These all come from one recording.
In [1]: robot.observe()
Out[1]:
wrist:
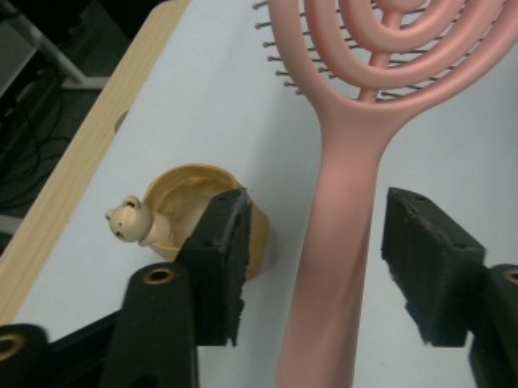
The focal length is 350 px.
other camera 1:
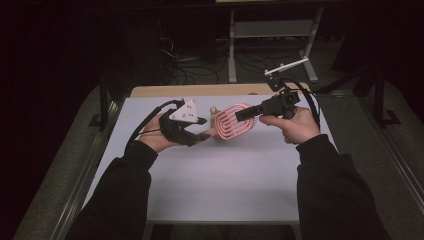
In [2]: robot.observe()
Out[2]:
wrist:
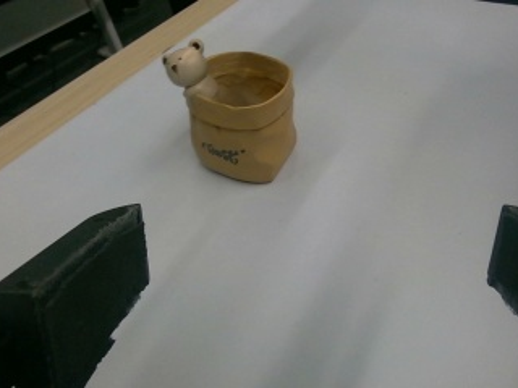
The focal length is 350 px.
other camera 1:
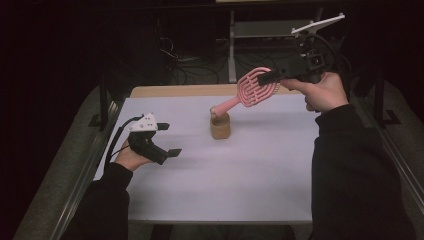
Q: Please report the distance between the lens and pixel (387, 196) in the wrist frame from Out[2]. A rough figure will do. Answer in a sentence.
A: Relative to the camera, pixel (387, 196) in the wrist frame from Out[2] sits at a depth of 0.27 m.
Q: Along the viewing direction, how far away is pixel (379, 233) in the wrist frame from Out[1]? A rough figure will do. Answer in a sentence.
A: Pixel (379, 233) in the wrist frame from Out[1] has a depth from the camera of 0.27 m.
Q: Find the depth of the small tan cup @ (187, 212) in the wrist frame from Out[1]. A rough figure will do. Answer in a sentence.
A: Looking through the camera, the small tan cup @ (187, 212) in the wrist frame from Out[1] is about 0.30 m away.
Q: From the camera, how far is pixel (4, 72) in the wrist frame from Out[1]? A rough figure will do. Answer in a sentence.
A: From where the picture was taken, pixel (4, 72) in the wrist frame from Out[1] is about 1.53 m away.
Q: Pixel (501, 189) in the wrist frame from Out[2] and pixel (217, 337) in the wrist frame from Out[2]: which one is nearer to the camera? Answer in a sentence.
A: For pixel (501, 189) in the wrist frame from Out[2] versus pixel (217, 337) in the wrist frame from Out[2], closer to the camera is pixel (217, 337) in the wrist frame from Out[2].
